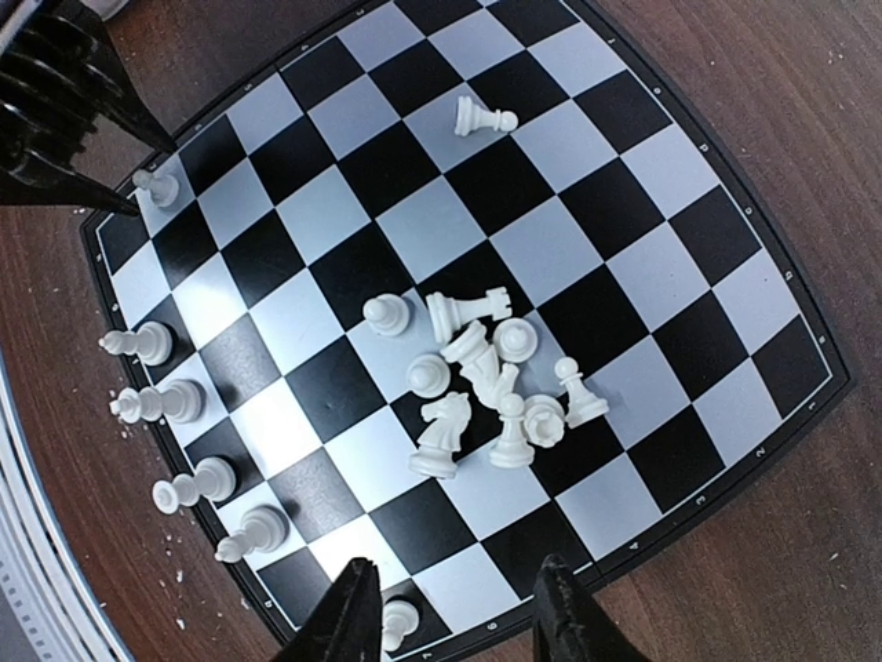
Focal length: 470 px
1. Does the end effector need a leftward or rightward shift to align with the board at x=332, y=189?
left
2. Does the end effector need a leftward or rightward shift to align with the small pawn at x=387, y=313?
left
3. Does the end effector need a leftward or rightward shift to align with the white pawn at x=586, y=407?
right
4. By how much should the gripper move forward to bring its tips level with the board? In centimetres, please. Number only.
12.5
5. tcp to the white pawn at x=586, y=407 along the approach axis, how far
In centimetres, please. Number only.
6.4
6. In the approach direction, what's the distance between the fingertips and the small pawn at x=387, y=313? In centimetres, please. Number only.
9.4
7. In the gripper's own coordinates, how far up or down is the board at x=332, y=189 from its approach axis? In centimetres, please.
up 6.6
